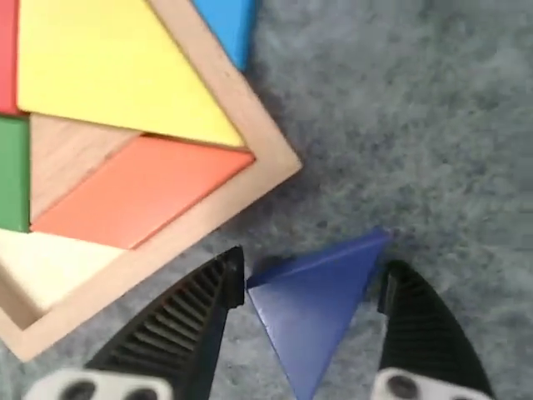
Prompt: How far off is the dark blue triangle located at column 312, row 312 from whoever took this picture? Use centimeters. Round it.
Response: 12

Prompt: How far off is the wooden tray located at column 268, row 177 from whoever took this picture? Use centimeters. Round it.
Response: 11

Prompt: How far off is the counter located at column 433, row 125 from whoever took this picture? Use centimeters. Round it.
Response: 11

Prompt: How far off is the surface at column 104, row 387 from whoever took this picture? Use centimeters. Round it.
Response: 7

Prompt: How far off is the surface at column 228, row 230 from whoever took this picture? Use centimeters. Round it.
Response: 12

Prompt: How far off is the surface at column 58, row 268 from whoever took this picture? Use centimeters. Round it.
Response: 13

